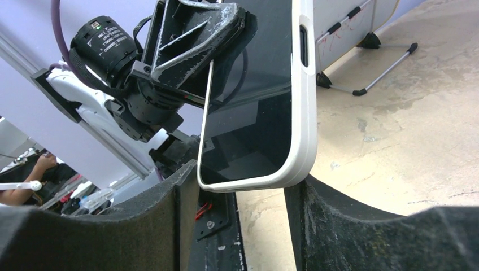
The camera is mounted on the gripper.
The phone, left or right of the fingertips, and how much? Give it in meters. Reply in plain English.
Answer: Around 0.007 m right.
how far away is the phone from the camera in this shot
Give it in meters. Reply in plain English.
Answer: Roughly 0.098 m.
